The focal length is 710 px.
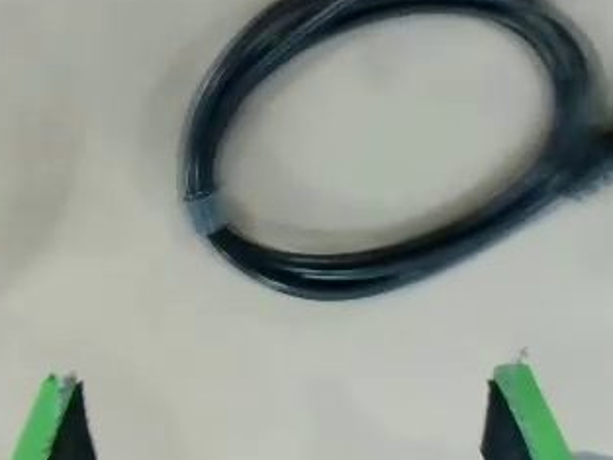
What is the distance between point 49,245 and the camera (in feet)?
0.85

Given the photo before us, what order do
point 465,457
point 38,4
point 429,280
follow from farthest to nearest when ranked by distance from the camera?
1. point 465,457
2. point 429,280
3. point 38,4

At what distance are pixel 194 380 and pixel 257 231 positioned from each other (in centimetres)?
6.8

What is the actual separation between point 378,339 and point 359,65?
105 mm

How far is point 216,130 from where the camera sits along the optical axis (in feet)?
0.77

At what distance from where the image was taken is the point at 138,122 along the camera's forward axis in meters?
0.24

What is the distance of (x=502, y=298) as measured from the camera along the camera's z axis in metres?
0.27

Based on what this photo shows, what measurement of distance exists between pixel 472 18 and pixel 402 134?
4.8 cm

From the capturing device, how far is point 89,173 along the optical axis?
0.25 metres

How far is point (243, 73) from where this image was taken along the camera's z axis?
229 millimetres

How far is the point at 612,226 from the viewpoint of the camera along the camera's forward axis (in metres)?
0.26

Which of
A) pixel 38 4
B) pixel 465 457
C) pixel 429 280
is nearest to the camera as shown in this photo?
pixel 38 4

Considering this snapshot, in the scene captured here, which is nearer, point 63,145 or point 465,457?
point 63,145

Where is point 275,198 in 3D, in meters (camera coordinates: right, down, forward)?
(-0.011, -0.011, 0.254)

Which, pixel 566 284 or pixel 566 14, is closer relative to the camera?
pixel 566 14

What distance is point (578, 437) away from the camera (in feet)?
0.95

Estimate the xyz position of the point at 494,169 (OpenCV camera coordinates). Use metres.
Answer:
(0.068, -0.022, 0.252)

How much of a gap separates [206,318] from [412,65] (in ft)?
0.40

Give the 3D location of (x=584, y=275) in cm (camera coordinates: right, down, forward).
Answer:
(11.0, 1.8, 26.6)

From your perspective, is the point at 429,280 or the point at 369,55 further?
the point at 429,280

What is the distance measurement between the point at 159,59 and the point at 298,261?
8.7 cm

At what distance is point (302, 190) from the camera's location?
9.97 inches

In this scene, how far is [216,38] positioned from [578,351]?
189mm
